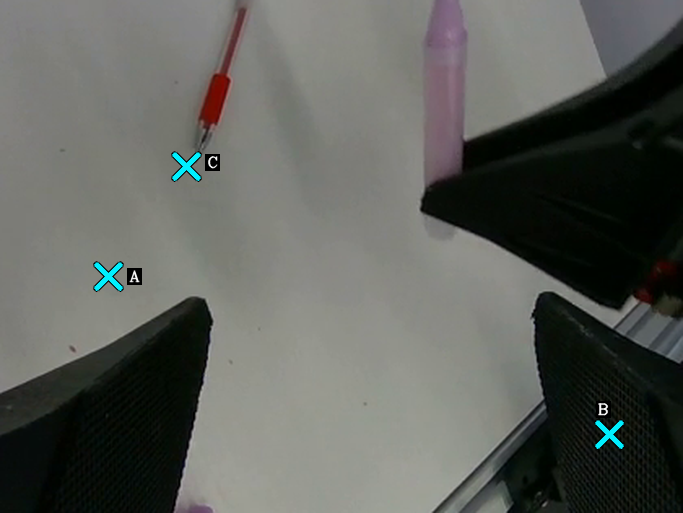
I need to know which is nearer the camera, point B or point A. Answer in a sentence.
In this photo, of point B and point A, the one closer to the camera is point B.
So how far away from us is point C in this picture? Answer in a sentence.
Point C has a depth from the camera of 35.4 centimeters.
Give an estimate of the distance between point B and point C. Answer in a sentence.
Measured in 3D, the distance from point B to point C is 29.5 centimeters.
